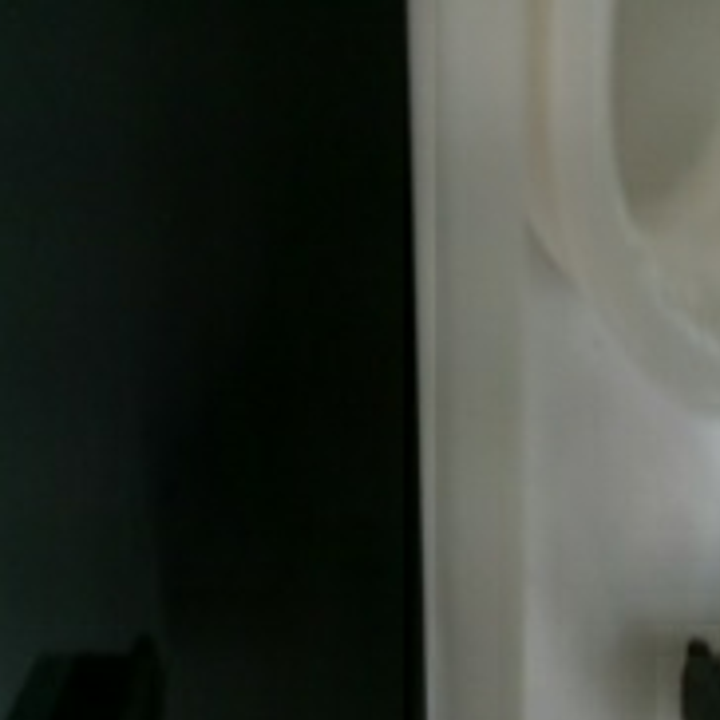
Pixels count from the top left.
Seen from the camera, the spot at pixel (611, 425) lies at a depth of 8.3 centimetres.
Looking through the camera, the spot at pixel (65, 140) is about 8.2 centimetres away.
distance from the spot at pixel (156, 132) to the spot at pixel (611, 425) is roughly 6.3 centimetres
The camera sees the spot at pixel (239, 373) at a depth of 8.7 centimetres.
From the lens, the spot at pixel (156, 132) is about 8.1 centimetres away.
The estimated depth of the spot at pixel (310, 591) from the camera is 9.2 centimetres.
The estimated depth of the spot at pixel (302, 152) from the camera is 8.1 centimetres.
